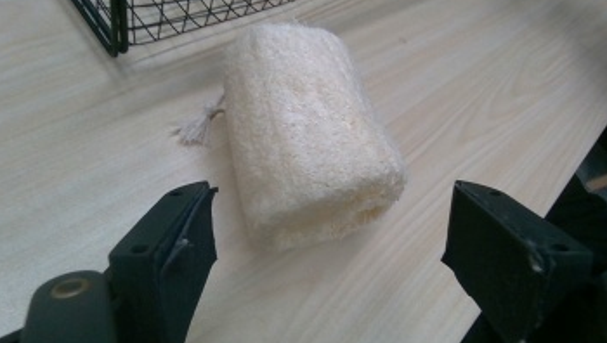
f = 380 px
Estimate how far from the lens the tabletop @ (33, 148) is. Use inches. 6 inches
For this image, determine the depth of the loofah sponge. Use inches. 5 inches
